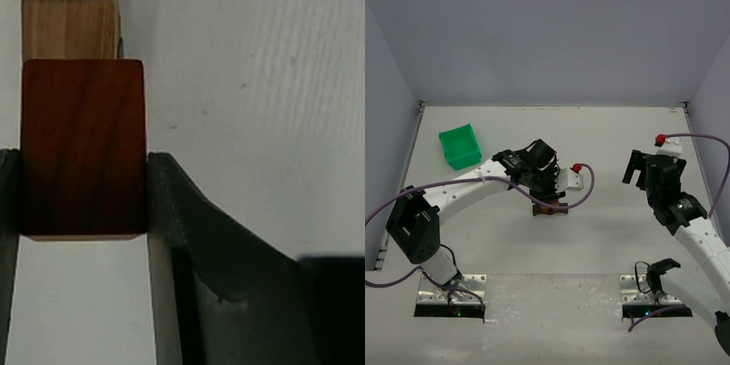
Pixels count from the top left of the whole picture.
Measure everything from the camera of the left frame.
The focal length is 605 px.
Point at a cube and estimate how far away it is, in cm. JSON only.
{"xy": [82, 124], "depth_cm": 15.1}
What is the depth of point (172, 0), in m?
0.264
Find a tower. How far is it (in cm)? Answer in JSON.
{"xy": [73, 14], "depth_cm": 19.4}
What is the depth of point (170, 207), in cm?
10.4
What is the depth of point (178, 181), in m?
0.121
